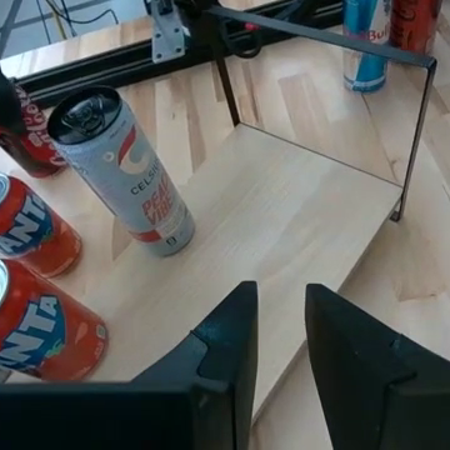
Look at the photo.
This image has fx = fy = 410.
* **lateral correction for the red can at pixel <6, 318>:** Left.
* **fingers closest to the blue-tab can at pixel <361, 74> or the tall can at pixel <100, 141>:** The tall can.
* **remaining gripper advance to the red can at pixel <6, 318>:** 11.8 cm.
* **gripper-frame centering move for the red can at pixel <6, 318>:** 15.8 cm to the left, 8.2 cm down.
